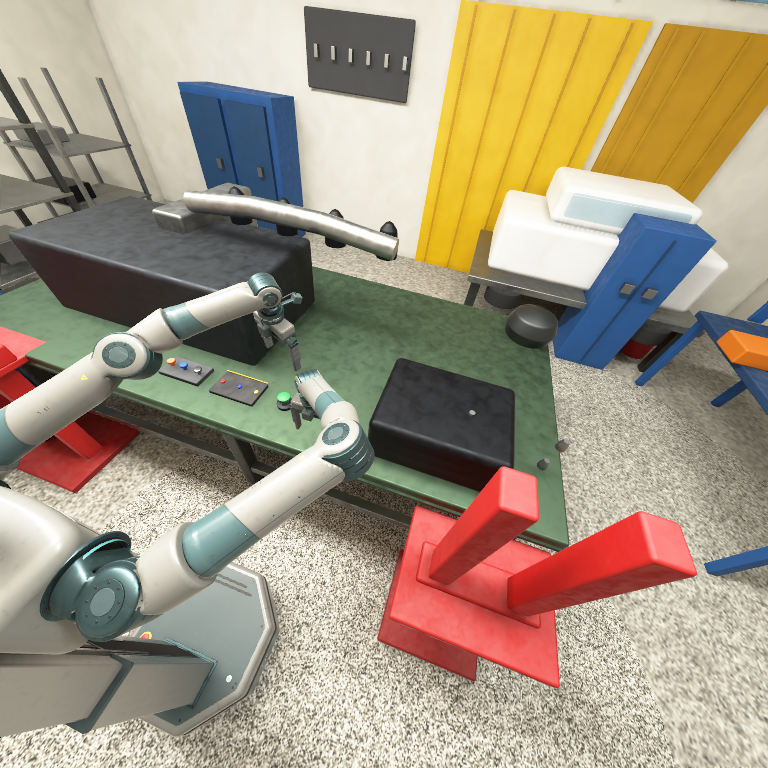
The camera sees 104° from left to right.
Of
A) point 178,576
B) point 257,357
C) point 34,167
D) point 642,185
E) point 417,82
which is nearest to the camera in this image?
point 178,576

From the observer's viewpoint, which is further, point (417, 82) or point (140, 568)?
point (417, 82)

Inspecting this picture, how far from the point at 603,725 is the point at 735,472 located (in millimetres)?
2317

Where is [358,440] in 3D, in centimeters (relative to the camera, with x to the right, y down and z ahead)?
(-4.9, 10.8, 57.6)

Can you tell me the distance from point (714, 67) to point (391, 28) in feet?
9.59

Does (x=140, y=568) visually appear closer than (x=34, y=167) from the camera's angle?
Yes

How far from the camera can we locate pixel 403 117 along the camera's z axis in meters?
3.48

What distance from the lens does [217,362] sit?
1565 mm

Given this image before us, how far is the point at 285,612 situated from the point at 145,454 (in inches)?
56.34

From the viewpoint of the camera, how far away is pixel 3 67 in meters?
3.18

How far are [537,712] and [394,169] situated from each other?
4.99m

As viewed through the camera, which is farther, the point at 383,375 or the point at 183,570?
the point at 383,375

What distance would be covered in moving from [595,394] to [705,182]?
249.1 cm

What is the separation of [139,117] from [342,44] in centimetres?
336.5

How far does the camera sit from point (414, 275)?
4.22 m

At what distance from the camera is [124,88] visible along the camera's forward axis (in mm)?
4176

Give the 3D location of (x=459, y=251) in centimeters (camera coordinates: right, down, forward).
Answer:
(107.2, -188.2, 426.5)

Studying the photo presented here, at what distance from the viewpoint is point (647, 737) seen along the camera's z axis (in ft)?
4.59

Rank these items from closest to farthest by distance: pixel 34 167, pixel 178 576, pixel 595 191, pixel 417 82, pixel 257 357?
pixel 178 576 → pixel 257 357 → pixel 595 191 → pixel 417 82 → pixel 34 167

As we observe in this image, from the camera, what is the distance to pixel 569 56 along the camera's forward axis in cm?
279.0

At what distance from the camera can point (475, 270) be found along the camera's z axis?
3126 millimetres

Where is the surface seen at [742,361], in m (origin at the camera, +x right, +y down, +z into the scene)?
(2.424, -0.152, 2.031)

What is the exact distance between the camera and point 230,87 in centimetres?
358.2
